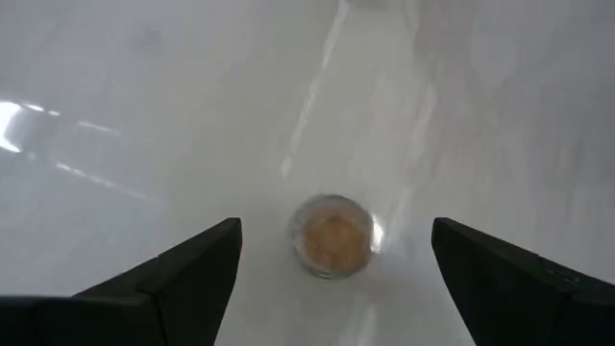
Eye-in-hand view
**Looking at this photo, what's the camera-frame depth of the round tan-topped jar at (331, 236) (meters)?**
roughly 0.142 meters

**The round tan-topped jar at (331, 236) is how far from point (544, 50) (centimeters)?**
roughly 20.8 centimeters

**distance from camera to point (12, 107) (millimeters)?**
roughly 214 millimeters

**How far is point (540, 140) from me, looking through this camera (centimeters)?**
roughly 20.3 centimeters

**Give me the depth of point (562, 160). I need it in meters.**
roughly 0.200 meters

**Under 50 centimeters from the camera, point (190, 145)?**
yes

